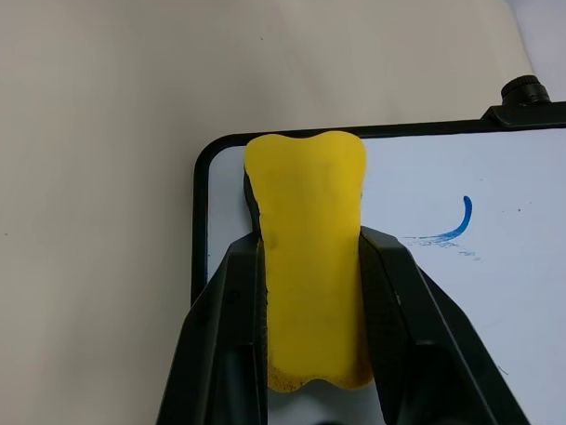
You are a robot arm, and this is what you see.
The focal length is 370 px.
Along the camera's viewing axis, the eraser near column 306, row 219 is 94 mm out.
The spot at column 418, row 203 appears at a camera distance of 114 mm.
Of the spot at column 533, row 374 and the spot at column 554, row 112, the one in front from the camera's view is the spot at column 533, row 374.
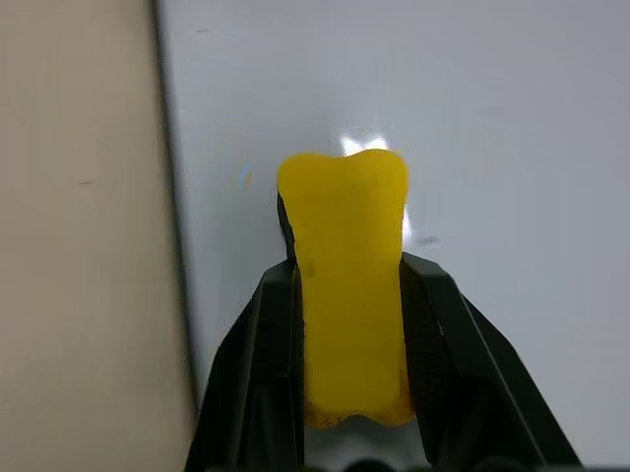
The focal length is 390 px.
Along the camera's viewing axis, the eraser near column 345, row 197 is 94 mm out.
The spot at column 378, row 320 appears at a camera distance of 85 mm.
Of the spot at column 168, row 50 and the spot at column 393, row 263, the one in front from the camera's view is the spot at column 393, row 263.
